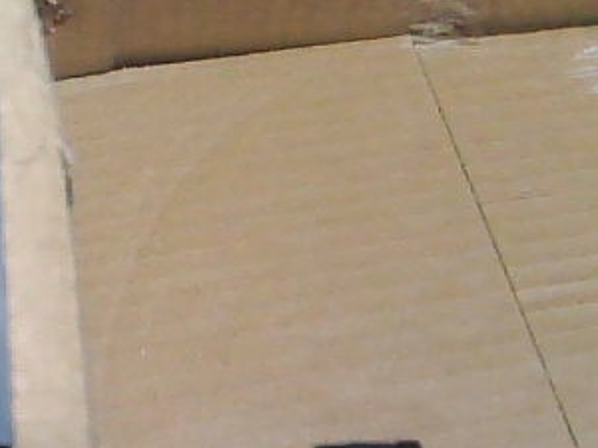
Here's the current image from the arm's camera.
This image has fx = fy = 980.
Q1. State how much farther from the camera the spot at pixel (286, 196) is than the spot at pixel (112, 337). Give it in inches. Digits only.
A1. 2.0

Q2. State how much farther from the camera the spot at pixel (401, 383) is than the spot at pixel (26, 407). Give it in inches. Digits only.
A2. 8.6

Q3. Estimate the true distance between the spot at pixel (26, 407) and the spot at pixel (331, 379). Give it in inches. Digits only.
A3. 8.7

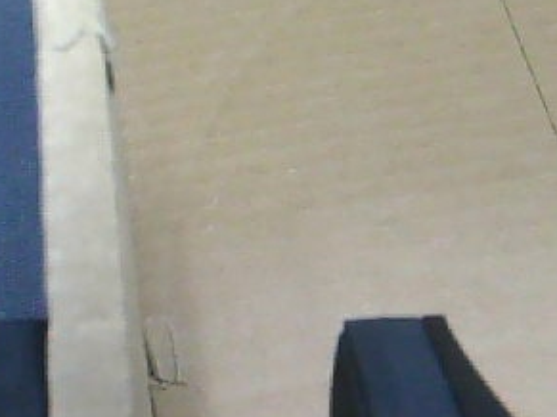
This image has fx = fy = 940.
Q4. State how much farther from the camera the spot at pixel (349, 295) is than the spot at pixel (46, 197). Give it in inches. Digits only.
A4. 7.9

Q5. Estimate the true distance between the spot at pixel (431, 245) and the spot at pixel (192, 352). Give it in inches. Digits only.
A5. 3.2

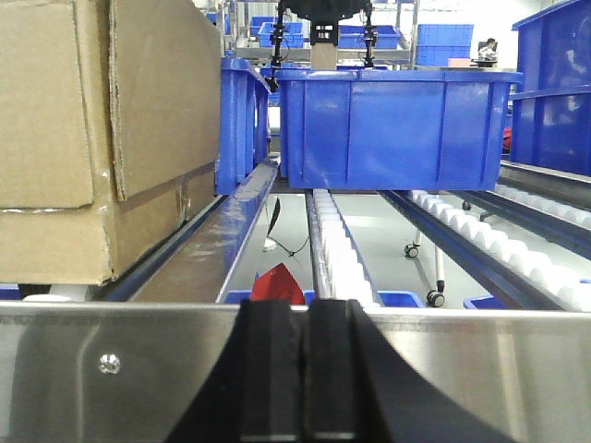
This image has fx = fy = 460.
Q6. State how much farther from the camera the spot at pixel (201, 129) is than the spot at pixel (233, 317). Give it in inches. Digits only.
A6. 10.0

Q7. Estimate the true distance between the spot at pixel (18, 73) and the spot at pixel (233, 317). Give it in inches. Digits only.
A7. 6.9

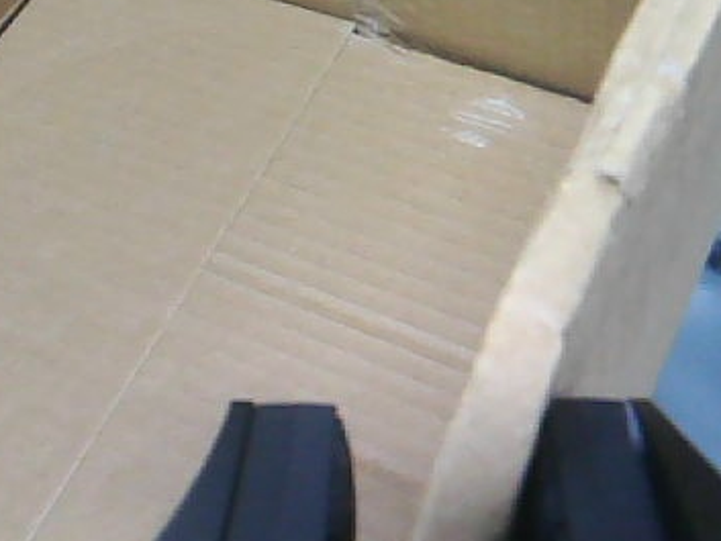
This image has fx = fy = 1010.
Q8. State how much farther from the camera the spot at pixel (407, 501) is than the spot at pixel (628, 70). Give it in inches. Digits only.
A8. 7.4

Q9. Estimate the true distance between the spot at pixel (260, 150) and the spot at pixel (587, 431). Give it in inches. Digits only.
A9. 10.6

